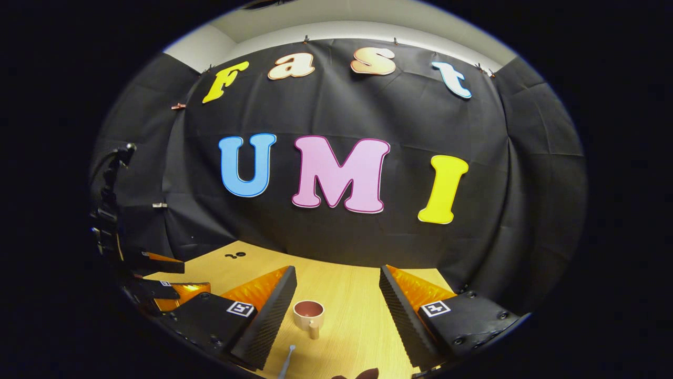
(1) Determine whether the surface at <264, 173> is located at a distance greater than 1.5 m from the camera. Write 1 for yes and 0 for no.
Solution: 0
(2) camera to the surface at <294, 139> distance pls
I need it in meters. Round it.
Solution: ~0.63 m.
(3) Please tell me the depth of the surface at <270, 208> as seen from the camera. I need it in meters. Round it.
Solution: ~0.72 m.
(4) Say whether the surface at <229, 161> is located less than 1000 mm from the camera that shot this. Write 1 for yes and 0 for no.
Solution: 1
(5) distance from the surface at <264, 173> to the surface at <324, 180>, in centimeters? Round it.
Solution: ~26 cm.
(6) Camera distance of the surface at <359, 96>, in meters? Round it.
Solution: ~0.57 m.
